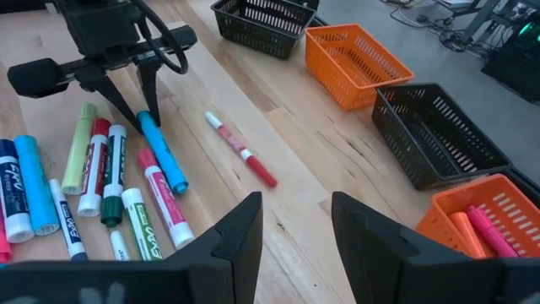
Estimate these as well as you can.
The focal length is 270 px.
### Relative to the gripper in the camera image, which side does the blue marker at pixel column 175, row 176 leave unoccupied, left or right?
right

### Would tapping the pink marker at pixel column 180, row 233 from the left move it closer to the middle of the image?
yes

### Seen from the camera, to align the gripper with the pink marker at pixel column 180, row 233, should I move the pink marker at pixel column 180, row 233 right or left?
right

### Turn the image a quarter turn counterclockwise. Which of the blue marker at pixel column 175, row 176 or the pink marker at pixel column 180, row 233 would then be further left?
the blue marker

